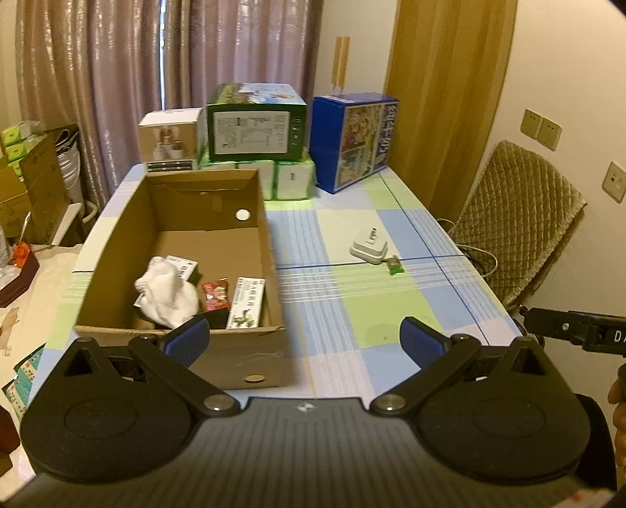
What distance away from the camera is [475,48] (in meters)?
0.687

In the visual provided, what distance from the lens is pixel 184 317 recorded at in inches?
13.32

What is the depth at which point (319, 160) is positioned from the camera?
27.03 inches

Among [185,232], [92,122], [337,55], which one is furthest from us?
[92,122]

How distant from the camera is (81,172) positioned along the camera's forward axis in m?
1.313

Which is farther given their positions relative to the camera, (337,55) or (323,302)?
(337,55)

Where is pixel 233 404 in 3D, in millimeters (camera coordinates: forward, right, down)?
(59, -17, 36)

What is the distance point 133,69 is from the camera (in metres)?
1.130

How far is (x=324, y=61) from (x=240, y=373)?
4.619 feet

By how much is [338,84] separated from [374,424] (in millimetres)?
1241

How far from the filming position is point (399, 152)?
35.76 inches

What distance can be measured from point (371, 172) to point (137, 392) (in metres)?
0.838

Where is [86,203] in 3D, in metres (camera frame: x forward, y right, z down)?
(1.423, -1.364, -0.277)

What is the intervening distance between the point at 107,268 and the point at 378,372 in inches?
14.84

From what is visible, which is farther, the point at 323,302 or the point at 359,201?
the point at 359,201

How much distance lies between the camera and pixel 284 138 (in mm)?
580

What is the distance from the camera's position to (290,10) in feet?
3.780

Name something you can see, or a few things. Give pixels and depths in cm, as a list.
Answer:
- red packet (214,293): 41.6 cm
- white cloth (168,296): 33.6 cm
- tablecloth (352,313): 43.9 cm
- cardboard box (250,353): 26.6 cm
- open box (250,250): 52.3 cm
